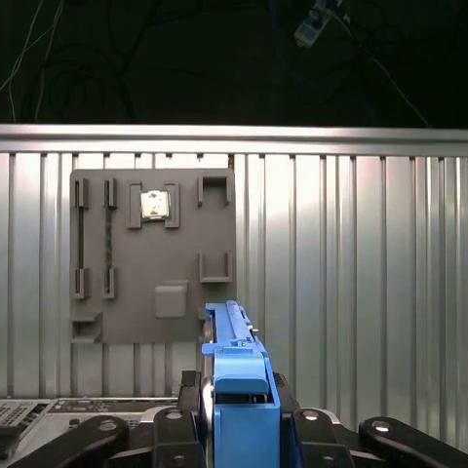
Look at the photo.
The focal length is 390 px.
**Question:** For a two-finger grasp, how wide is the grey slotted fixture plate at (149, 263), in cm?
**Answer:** 20.4

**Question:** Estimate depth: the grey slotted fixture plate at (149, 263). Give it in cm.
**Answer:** 48.1

